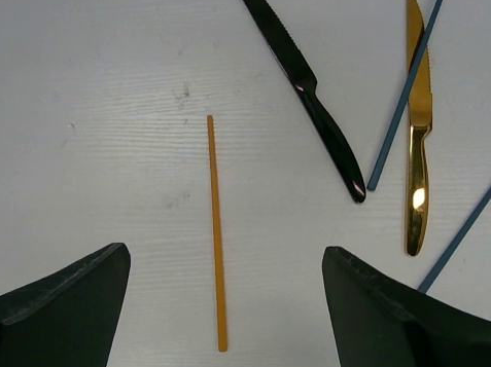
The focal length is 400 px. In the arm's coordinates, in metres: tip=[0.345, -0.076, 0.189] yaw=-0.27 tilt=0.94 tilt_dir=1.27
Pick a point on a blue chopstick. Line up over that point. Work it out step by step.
Blue chopstick: at (411, 78)
Going straight down, the gripper lands at: (226, 242)
Offset right in the picture ~ 0.149 m
Offset up in the picture ~ 0.130 m
Picture right, in the arm's axes = (cos(yaw), sin(yaw)) = (cos(-0.27), sin(-0.27)) = (0.964, -0.267)
Picture up, in the arm's axes = (-sin(yaw), cos(yaw)) = (0.267, 0.964)
Move = offset right * picture right + offset up * picture up = 0.149 * (0.964, -0.267) + 0.130 * (0.267, 0.964) = (0.178, 0.086) m
Target = tip + move = (0.345, -0.076) + (0.178, 0.086) = (0.523, 0.010) m
Length of the move = sqrt(0.178**2 + 0.086**2) = 0.198 m
Lined up before the move (within 0.02 m)? 0.198 >= 0.02, so no
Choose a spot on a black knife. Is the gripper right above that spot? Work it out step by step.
Black knife: at (297, 80)
Going straight down, the gripper lands at: (226, 242)
Offset right in the picture ~ 0.057 m
Offset up in the picture ~ 0.128 m
Picture right, in the arm's axes = (cos(yaw), sin(yaw)) = (cos(-0.27), sin(-0.27)) = (0.964, -0.267)
Picture up, in the arm's axes = (-sin(yaw), cos(yaw)) = (0.267, 0.964)
Move = offset right * picture right + offset up * picture up = 0.057 * (0.964, -0.267) + 0.128 * (0.267, 0.964) = (0.089, 0.108) m
Target = tip + move = (0.345, -0.076) + (0.089, 0.108) = (0.434, 0.032) m
Length of the move = sqrt(0.089**2 + 0.108**2) = 0.140 m
Lined up (within 0.02 m)? 0.140 >= 0.02, so no
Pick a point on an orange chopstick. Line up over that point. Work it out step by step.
Orange chopstick: at (215, 231)
Going straight down, the gripper lands at: (226, 242)
Offset right in the picture ~ -0.008 m
Offset up in the picture ~ 0.008 m
Picture right, in the arm's axes = (cos(yaw), sin(yaw)) = (cos(-0.27), sin(-0.27)) = (0.964, -0.267)
Picture up, in the arm's axes = (-sin(yaw), cos(yaw)) = (0.267, 0.964)
Move = offset right * picture right + offset up * picture up = -0.008 * (0.964, -0.267) + 0.008 * (0.267, 0.964) = (-0.006, 0.010) m
Target = tip + move = (0.345, -0.076) + (-0.006, 0.010) = (0.339, -0.066) m
Length of the move = sqrt((-0.006)**2 + 0.010**2) = 0.012 m
Lined up before the move (within 0.02 m)? 0.012 < 0.02, so yes
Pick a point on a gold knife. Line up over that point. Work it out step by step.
Gold knife: at (416, 119)
Going straight down, the gripper lands at: (226, 242)
Offset right in the picture ~ 0.153 m
Offset up in the picture ~ 0.097 m
Picture right, in the arm's axes = (cos(yaw), sin(yaw)) = (cos(-0.27), sin(-0.27)) = (0.964, -0.267)
Picture up, in the arm's axes = (-sin(yaw), cos(yaw)) = (0.267, 0.964)
Move = offset right * picture right + offset up * picture up = 0.153 * (0.964, -0.267) + 0.097 * (0.267, 0.964) = (0.173, 0.053) m
Target = tip + move = (0.345, -0.076) + (0.173, 0.053) = (0.518, -0.023) m
Length of the move = sqrt(0.173**2 + 0.053**2) = 0.181 m
Lined up before the move (within 0.02 m)? 0.181 >= 0.02, so no
